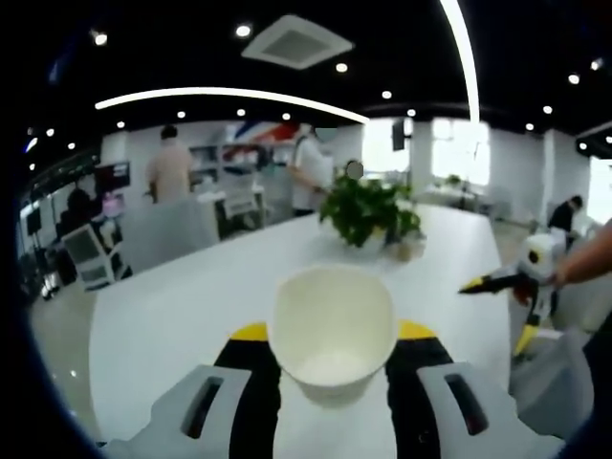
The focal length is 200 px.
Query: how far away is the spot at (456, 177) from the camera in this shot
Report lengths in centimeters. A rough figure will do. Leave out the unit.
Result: 344
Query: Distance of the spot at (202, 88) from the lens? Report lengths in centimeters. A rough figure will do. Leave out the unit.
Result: 214
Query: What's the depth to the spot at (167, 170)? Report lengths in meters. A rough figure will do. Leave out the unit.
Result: 1.47
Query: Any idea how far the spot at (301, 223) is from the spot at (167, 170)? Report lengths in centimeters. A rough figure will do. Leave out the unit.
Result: 153
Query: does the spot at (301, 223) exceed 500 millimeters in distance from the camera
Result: yep
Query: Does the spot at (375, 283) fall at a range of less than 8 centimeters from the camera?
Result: nope
